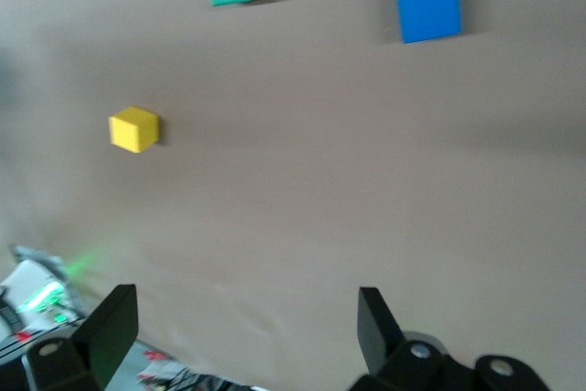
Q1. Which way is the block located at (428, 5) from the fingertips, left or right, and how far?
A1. Right: 5.9 in.

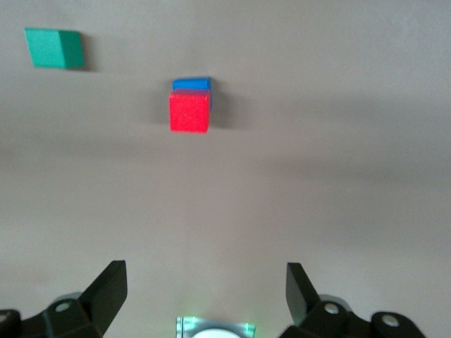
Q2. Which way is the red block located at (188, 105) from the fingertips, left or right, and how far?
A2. Left: 1.5 in.

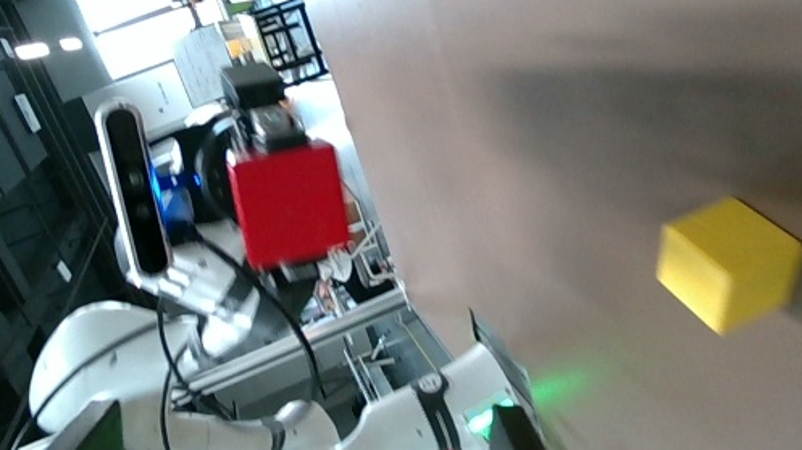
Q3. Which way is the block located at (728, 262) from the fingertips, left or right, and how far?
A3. Right: 8.3 in.

